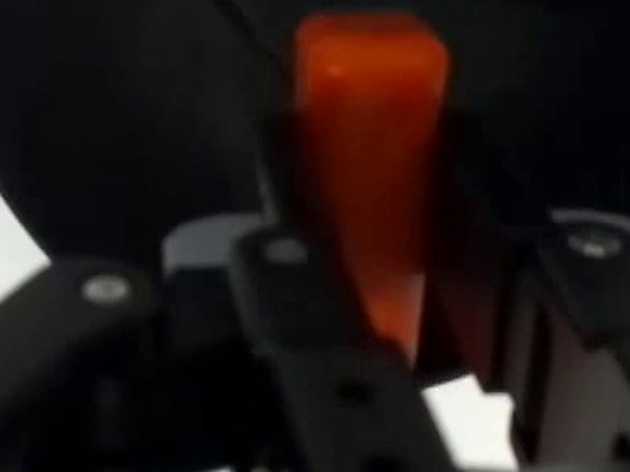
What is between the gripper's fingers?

An orange, block-shaped object is between the gripper's fingers.

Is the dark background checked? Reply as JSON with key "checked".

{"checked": false}

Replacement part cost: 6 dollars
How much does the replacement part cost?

The replacement part costs 6 dollars.

The spot at x=191, y=121 — depth? Round it. Reply in plain English.

As far as I can tell, the spot at x=191, y=121 is 29 cm from the camera.

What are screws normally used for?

Screws are normally used to fasten parts together.

